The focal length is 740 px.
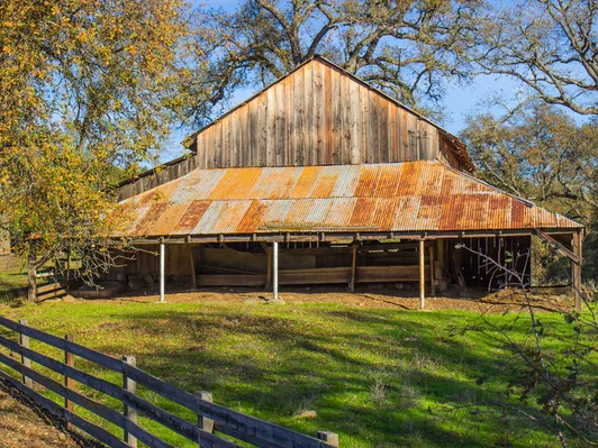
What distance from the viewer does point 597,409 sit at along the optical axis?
5673mm

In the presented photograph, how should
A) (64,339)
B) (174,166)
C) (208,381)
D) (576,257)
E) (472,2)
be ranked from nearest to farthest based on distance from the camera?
1. (64,339)
2. (208,381)
3. (576,257)
4. (174,166)
5. (472,2)

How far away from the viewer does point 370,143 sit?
2552 centimetres

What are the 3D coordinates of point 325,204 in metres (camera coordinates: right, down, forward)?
(0.82, -0.59, 22.83)

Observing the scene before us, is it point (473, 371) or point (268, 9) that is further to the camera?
point (268, 9)

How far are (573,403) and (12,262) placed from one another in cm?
3494

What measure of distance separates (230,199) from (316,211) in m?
3.19

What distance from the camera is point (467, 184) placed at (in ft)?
75.4

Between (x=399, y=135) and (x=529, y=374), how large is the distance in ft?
67.0

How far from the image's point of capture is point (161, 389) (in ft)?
23.9

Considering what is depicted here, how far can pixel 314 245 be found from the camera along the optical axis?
2506 cm

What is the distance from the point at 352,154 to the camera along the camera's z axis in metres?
25.6

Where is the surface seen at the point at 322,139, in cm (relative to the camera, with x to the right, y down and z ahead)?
(81, -296, 2596)

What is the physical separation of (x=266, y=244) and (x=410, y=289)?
4882 millimetres

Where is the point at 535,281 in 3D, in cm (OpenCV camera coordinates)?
(899, 218, 2792)

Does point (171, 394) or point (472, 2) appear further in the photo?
point (472, 2)

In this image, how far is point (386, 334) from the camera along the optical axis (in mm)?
16229

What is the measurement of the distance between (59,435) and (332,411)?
368 cm

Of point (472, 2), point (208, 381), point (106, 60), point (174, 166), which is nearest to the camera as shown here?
point (208, 381)

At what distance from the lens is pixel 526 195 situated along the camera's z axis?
118 ft

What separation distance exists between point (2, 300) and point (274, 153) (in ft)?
33.7

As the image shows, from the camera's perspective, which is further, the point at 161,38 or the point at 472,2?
the point at 472,2

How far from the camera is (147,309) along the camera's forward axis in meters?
20.7
